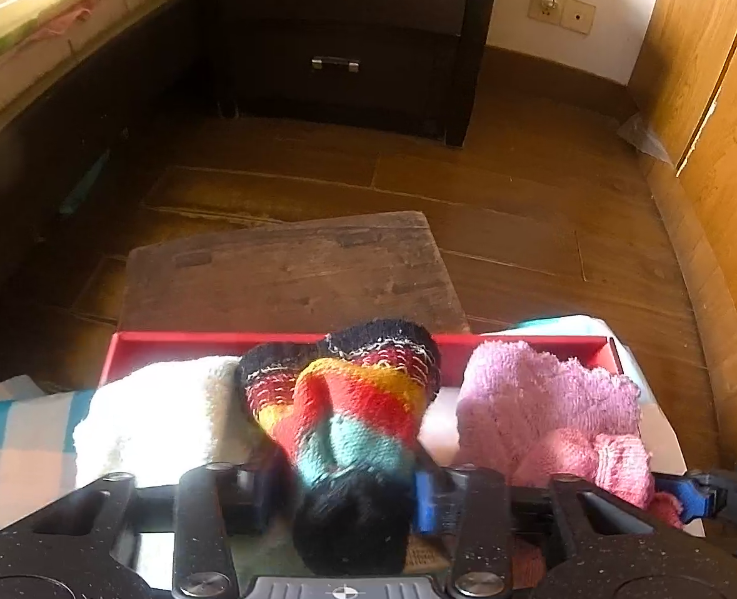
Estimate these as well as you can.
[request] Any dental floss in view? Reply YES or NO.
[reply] NO
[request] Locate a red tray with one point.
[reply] 221,340
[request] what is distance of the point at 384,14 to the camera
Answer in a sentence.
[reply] The camera is 71 centimeters from the point at 384,14.
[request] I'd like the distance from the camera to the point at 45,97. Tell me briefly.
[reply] Around 45 centimeters.
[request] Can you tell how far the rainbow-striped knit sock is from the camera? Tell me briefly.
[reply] Approximately 12 centimeters.
